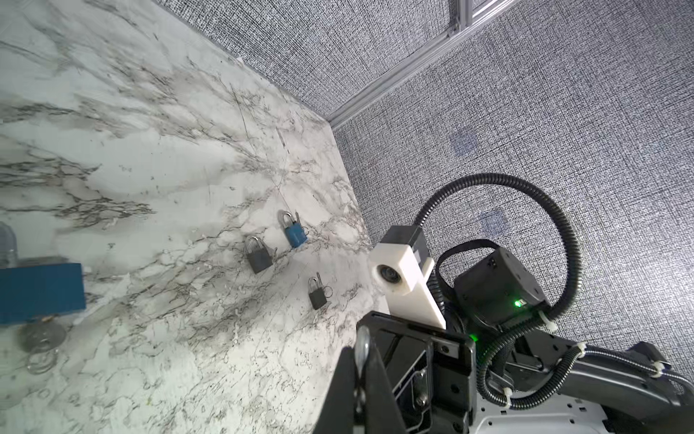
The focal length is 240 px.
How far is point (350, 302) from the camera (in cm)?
52.4
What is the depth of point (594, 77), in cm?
58.7
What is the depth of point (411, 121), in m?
0.767
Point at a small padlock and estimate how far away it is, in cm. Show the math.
Pixel: (258, 256)
Edges: (249, 237), (264, 269)
Size in pixels = sqrt((264 - 249)^2 + (269 - 237)^2) = 35 px
Real size ≈ 5.1 cm
Distance from the camera = focal length * real size / size in pixels = 240 * 5.1 / 35 = 35.0 cm
